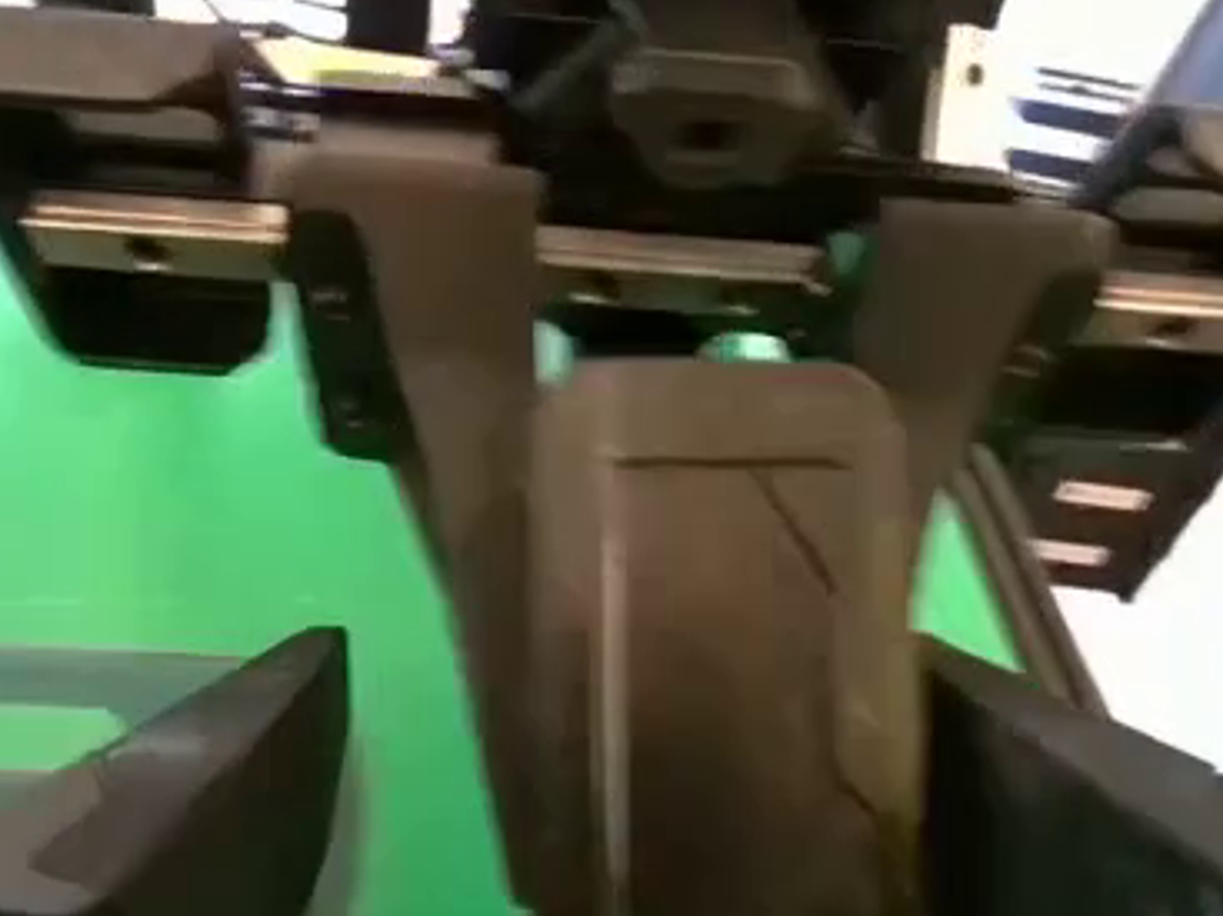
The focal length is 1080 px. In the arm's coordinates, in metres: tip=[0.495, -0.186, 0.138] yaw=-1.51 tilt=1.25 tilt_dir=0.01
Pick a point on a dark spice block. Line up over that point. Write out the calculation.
Dark spice block: pixel (724, 714)
Where the gripper would land: (615, 684)
Offset right in the image ≈ 0.005 m
Offset up in the image ≈ -0.017 m
Image right, in the arm's axes = (cos(yaw), sin(yaw)) = (cos(-1.51), sin(-1.51)) = (0.061, -0.998)
Image up, in the arm's axes = (-sin(yaw), cos(yaw)) = (0.998, 0.061)
Move = offset right · image right + offset up · image up = 0.005 · (0.061, -0.998) + (-0.017) · (0.998, 0.061) = (-0.017, -0.006) m
Goal = tip + move = (0.495, -0.186) + (-0.017, -0.006) = (0.478, -0.192) m
Distance to move = √((-0.017)² + (-0.006)²) = 0.018 m
Already lined up (within 0.02 m)? 0.018 < 0.02, so yes
